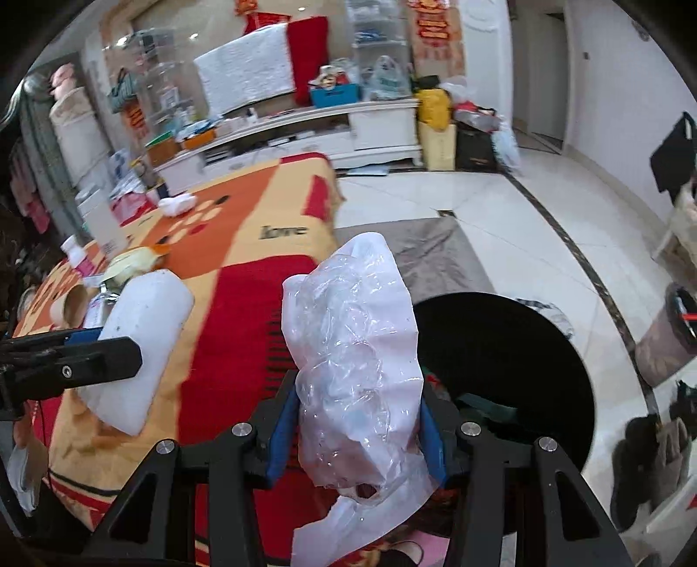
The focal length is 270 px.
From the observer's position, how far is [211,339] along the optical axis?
0.681 feet

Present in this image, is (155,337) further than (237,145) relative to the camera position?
No

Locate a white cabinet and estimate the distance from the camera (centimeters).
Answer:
(330,126), 155.0 centimeters

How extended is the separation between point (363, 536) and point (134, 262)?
34.4 cm

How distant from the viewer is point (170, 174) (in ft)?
4.994

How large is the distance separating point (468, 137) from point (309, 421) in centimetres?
185.6

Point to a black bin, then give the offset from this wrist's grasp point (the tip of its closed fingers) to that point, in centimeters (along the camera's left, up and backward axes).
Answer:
(514,348), offset (-15.9, -0.1, -9.7)

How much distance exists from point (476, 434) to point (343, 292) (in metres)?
0.070

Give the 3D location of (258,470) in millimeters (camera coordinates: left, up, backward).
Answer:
(25, -44, -62)

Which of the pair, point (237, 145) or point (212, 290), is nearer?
point (212, 290)

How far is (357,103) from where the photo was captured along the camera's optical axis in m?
1.265

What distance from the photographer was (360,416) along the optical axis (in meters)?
0.081

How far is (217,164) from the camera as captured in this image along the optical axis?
1537mm

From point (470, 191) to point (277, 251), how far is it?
1.422 metres

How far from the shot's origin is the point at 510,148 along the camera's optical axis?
132.2cm

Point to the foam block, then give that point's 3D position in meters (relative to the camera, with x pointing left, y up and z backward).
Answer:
[157,320], at (0.095, -0.005, -0.108)

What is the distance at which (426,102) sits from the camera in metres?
1.197

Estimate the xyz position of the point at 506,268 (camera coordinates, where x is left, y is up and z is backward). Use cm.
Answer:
(-59.5, 16.1, -89.6)

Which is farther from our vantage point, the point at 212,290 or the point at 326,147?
the point at 326,147

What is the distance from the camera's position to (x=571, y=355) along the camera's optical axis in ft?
0.563
